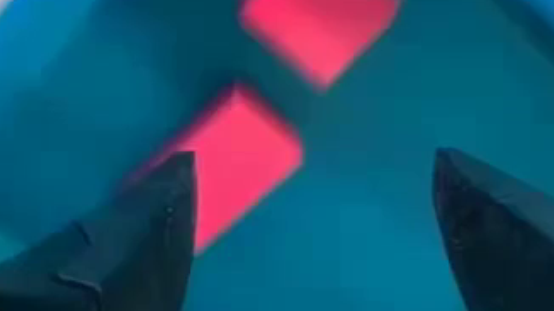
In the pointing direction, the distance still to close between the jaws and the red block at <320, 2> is 4.2 centimetres.
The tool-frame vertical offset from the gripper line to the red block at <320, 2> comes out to 2.4 centimetres up.
